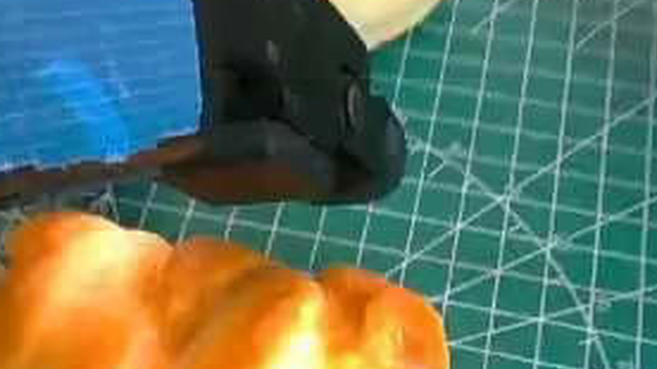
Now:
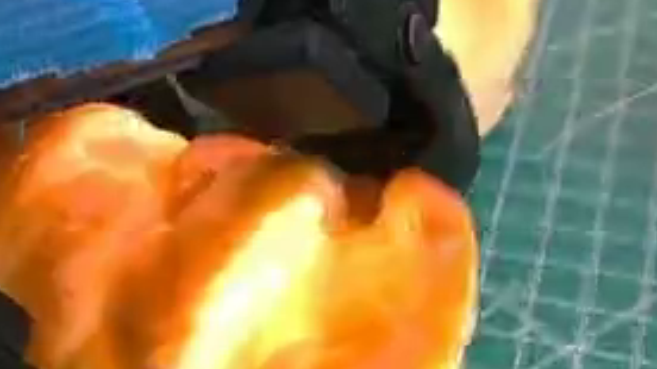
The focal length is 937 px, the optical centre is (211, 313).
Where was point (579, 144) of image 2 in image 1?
[504, 21]
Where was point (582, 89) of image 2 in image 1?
out of view
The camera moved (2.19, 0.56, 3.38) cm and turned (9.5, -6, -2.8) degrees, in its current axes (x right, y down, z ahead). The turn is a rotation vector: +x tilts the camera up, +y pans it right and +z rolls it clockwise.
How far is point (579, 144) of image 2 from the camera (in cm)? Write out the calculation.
Same point in image 1: (504, 21)
Lens distortion: small
Without the rotation = (504, 21) rotated by (-9.5, 6, 2.8) degrees = (613, 193)
Parallax in y = 193 - 144 = 49 px
Pixels from centre = 193 - 313 = -120 px
Depth = (focal length * move down - pixels from centre * move ahead) / parallax = (937 * 0.56 - (-120) * 3.38) / 49 = (524.72 - (-405.6)) / 49 = 930.32 / 49 = 19.0 cm
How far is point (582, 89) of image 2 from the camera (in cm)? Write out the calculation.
Same point in image 1: out of view, so can't triangulate
Estimated depth: about 20.6 cm
